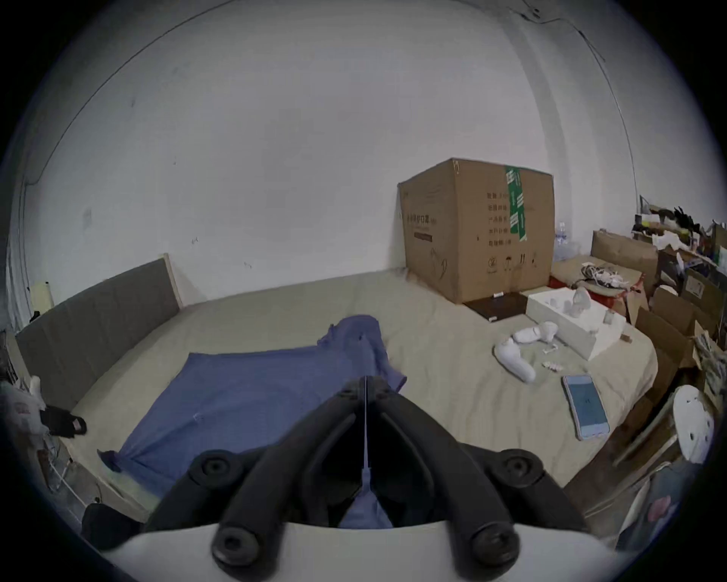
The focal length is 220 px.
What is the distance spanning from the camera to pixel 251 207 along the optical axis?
104.9 centimetres

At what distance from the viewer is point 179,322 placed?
855 mm

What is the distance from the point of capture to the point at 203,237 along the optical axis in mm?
1048

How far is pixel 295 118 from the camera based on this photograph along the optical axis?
0.916 meters

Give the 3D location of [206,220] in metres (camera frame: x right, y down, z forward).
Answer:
(-0.941, -0.425, 1.020)

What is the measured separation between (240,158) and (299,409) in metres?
1.281

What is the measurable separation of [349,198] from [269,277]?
64.9 centimetres

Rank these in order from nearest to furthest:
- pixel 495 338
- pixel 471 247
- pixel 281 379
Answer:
pixel 281 379 < pixel 495 338 < pixel 471 247

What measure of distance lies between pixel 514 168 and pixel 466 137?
28.87 inches

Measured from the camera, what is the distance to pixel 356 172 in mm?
1078

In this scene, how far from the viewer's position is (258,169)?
985mm

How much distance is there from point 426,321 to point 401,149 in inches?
39.54

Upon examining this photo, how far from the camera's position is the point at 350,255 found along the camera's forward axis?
122.3 centimetres

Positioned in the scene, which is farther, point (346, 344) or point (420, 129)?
point (420, 129)

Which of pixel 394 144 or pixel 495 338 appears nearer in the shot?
pixel 495 338

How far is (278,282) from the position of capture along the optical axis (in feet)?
3.972

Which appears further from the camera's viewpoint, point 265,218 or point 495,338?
point 265,218

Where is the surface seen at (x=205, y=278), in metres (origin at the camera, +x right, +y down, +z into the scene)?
(-1.000, -0.083, 1.126)

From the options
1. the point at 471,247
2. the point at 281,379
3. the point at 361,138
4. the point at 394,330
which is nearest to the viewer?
the point at 281,379

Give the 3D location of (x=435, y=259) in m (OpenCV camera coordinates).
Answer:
(0.296, -0.131, 0.842)

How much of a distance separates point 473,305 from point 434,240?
0.303 metres

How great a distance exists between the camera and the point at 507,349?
1.301 feet

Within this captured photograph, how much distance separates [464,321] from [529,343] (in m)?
0.207
